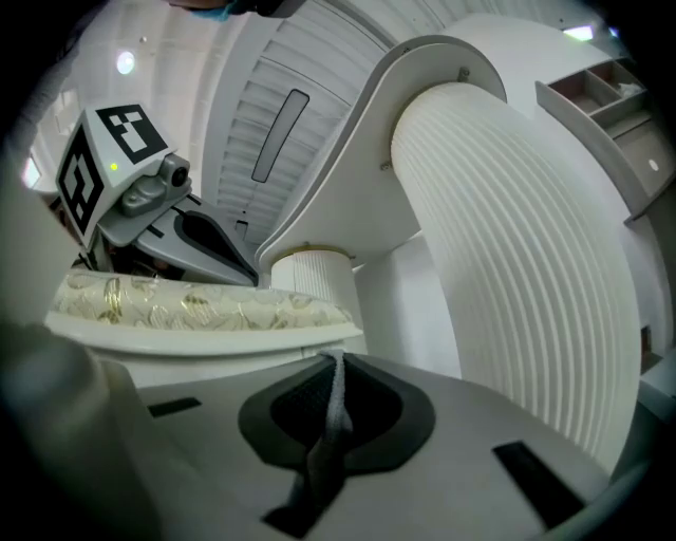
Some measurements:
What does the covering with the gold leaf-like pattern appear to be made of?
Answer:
It appears to be made of fabric.
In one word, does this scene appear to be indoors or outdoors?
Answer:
Indoors
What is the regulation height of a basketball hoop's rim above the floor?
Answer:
Ten feet (about 3.05 metres)
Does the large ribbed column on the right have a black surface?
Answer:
No, it is white.
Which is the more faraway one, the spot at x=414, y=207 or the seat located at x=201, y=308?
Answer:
My answer is the spot at x=414, y=207.
